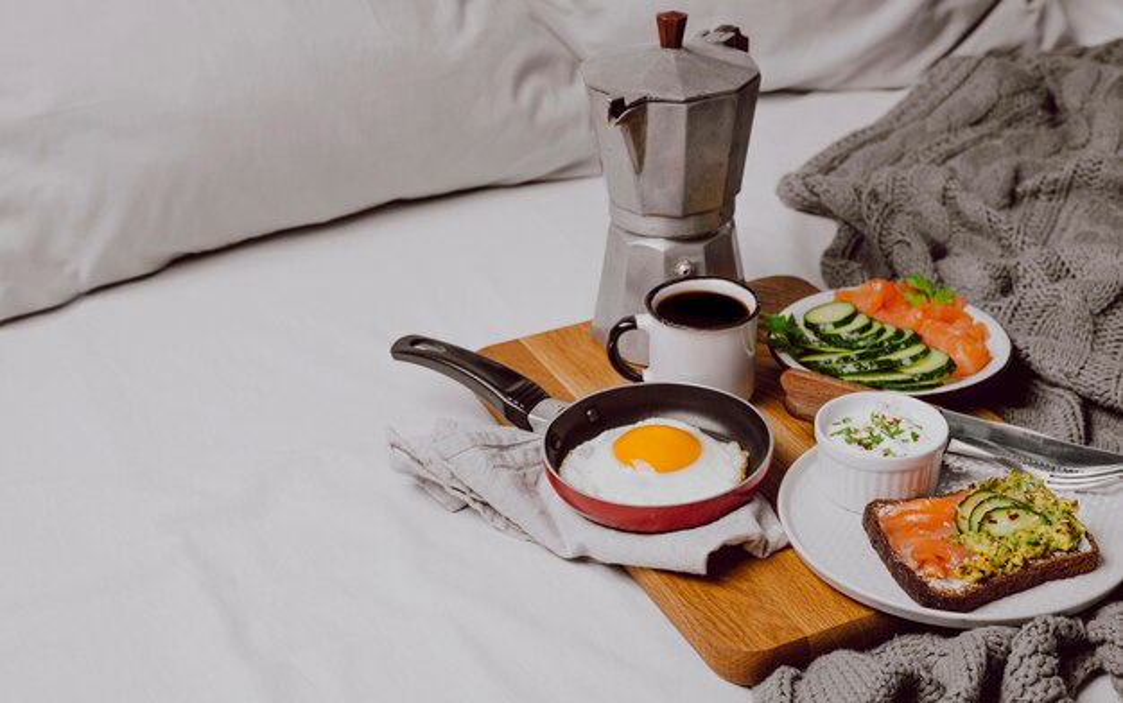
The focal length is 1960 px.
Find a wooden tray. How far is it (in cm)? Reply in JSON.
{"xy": [736, 581], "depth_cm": 124.0}
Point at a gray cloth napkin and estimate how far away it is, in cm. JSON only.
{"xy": [546, 519], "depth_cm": 128.6}
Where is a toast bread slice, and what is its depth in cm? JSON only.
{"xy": [973, 590], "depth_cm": 117.9}
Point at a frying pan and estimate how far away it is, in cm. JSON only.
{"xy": [603, 418], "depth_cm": 135.9}
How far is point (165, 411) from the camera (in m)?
1.450
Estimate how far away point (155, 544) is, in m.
1.297
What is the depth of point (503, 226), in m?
1.740
